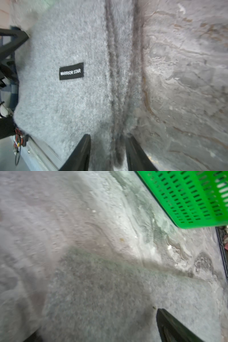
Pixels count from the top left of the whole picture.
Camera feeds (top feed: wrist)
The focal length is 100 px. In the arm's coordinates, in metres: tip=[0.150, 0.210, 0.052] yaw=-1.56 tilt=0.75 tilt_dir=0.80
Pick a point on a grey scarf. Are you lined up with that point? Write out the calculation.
Grey scarf: pixel (66, 106)
Spot straight below the gripper: (113, 137)
Gap right in the image ≈ -0.066 m
Gap up in the image ≈ 0.025 m
Image right, in the arm's axes = (cos(yaw), sin(yaw)) = (cos(-1.56), sin(-1.56)) = (0.011, -1.000)
Image up, in the arm's axes = (-sin(yaw), cos(yaw)) = (1.000, 0.011)
Move = gap right × image right + gap up × image up = -0.066 × (0.011, -1.000) + 0.025 × (1.000, 0.011) = (0.024, 0.066) m
New position = tip + move = (0.150, 0.210) + (0.024, 0.066) = (0.174, 0.276) m
Length of the move = √(0.024² + 0.066²) = 0.070 m
Lined up (within 0.02 m)? 0.070 ≥ 0.02, so no
